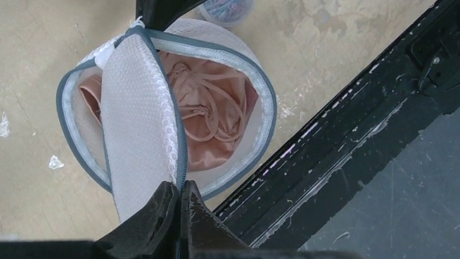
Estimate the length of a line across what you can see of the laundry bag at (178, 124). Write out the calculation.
Actual size ~ 14.1 cm
Endpoints: (117, 37), (223, 189)
Apparent size = sqrt((223 - 117)**2 + (189 - 37)**2) = 185 px
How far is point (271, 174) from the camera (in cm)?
39.1
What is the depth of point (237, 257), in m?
0.033
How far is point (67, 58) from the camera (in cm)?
35.0
